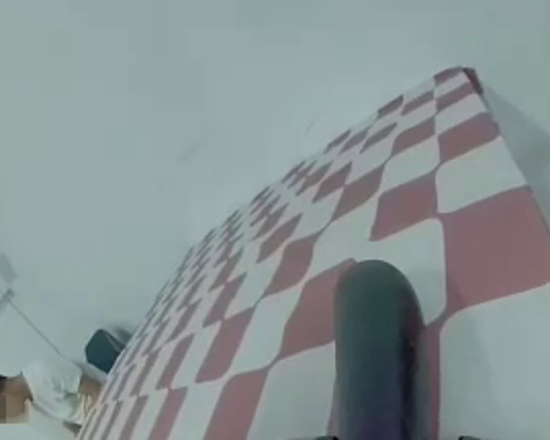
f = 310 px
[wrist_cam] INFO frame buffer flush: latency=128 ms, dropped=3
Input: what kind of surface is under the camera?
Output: A red and white checkered tabletop
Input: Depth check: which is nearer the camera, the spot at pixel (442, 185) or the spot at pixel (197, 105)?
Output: The spot at pixel (442, 185), it seems.
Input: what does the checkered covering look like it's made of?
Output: It looks like fabric or a thin, flexible plastic sheet.
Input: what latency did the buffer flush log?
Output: The logged latency was 128 ms.
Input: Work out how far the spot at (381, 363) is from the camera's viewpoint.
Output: The spot at (381, 363) sits about 9.3 centimeters away.
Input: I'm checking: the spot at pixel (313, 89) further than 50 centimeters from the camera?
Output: yes
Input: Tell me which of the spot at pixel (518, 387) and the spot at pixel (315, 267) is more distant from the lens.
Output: I think the spot at pixel (315, 267).
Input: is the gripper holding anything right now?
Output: I can't tell for sure; a dark, round-ended object sticks up at the bottom edge, but no grip on it is visible.
